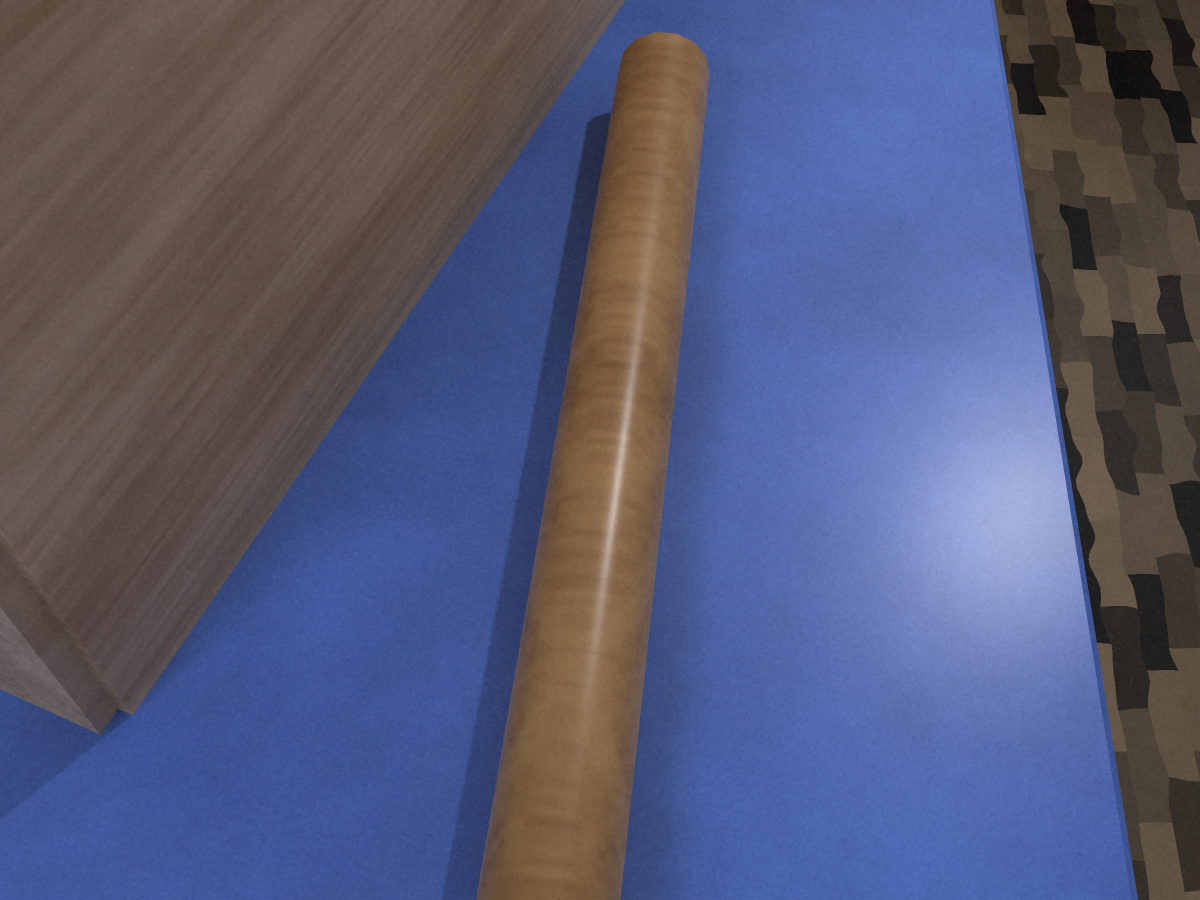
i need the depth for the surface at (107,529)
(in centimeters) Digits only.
22.8
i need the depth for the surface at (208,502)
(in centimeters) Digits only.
25.8
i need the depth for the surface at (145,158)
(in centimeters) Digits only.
20.3
